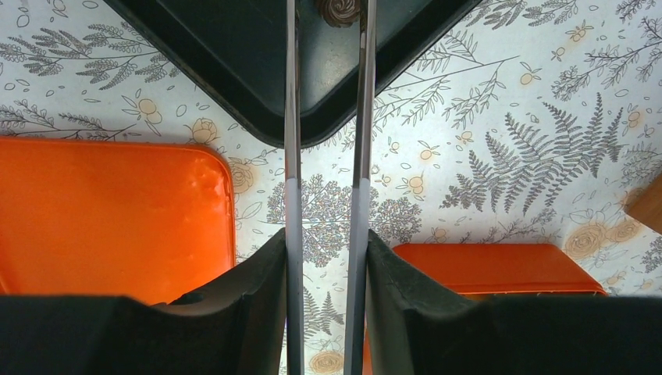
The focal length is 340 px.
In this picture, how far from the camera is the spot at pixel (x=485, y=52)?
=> About 0.231 metres.
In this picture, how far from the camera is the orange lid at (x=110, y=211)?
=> About 0.250 metres.
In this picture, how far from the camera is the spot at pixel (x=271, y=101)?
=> About 0.228 metres.
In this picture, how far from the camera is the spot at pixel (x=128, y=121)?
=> About 0.225 metres.
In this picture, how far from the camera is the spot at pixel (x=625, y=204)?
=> About 0.311 metres.
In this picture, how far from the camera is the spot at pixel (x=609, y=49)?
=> About 0.240 metres.
